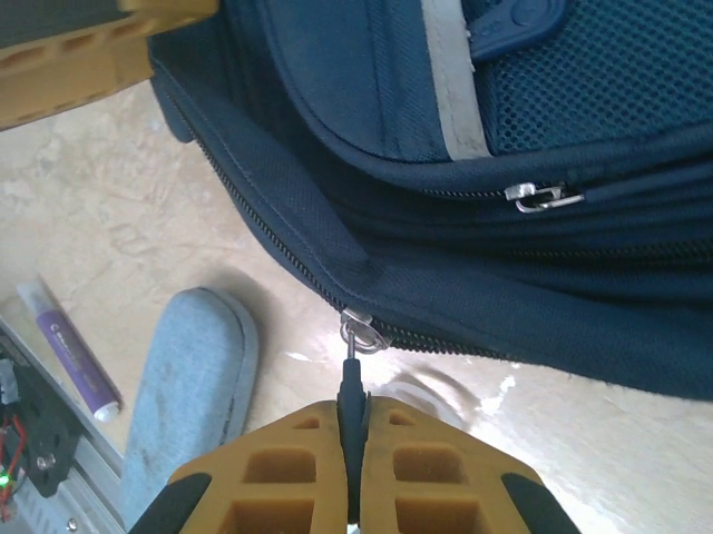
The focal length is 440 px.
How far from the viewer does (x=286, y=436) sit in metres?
0.075

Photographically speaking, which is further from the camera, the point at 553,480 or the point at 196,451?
the point at 196,451

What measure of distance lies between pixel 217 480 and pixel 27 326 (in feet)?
1.263

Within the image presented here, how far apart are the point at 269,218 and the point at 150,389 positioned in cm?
17.1

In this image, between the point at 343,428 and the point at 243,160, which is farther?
the point at 243,160

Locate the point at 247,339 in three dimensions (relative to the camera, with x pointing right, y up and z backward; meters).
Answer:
(-0.052, -0.037, -0.216)

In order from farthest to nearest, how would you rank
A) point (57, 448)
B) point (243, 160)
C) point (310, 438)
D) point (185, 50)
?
point (57, 448) → point (185, 50) → point (243, 160) → point (310, 438)

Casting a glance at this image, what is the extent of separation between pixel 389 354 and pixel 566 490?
0.281ft

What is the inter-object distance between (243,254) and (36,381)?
237 millimetres

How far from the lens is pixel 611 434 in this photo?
0.157 meters

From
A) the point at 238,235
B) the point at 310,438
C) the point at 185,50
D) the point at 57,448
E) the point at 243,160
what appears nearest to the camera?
the point at 310,438

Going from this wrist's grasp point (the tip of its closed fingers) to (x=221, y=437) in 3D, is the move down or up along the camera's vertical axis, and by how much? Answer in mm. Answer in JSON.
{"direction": "down", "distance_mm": 55}

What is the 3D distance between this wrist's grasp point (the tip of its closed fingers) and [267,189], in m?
0.056

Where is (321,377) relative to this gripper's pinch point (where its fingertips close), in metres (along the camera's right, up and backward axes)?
(-0.017, -0.022, -0.123)

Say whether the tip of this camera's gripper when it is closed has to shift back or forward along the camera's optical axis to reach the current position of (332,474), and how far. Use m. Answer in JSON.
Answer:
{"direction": "back", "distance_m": 0.030}

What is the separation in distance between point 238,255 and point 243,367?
0.062 meters

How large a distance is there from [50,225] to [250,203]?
30.8 cm

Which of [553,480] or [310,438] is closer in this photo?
[310,438]

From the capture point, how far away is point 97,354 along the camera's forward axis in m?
0.308

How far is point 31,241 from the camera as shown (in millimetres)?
348

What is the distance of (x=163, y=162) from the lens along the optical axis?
27.0 centimetres

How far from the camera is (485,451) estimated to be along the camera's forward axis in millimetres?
70

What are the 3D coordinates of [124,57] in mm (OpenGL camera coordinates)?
(-77, 69, -145)

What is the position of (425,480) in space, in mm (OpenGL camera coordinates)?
(12, -36, -73)

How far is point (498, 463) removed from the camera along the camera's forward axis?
6.6cm

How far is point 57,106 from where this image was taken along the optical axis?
5.72 inches

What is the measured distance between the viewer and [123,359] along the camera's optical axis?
29.4 cm
